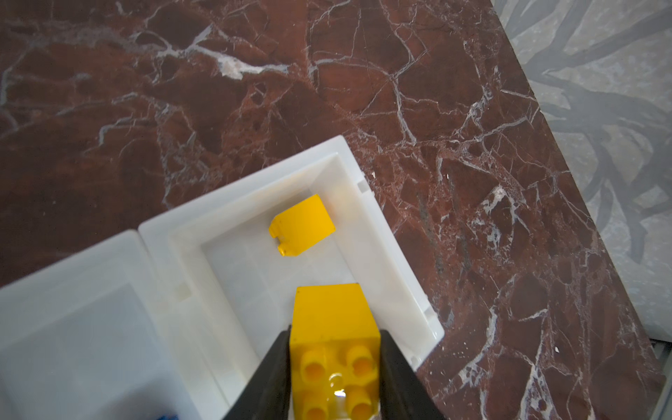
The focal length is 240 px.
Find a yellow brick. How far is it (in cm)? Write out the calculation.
Position in the image: (334, 337)
Opposite edges: (290, 351), (379, 351)
Size in the image = 379 − 290 = 89 px
Real size ≈ 3.1 cm
Distance from the camera = focal length × real size / size in the image = 240 × 3.1 / 89 = 8.4 cm
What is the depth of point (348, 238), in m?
0.192
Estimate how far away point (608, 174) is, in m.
0.404
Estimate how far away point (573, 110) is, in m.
0.410
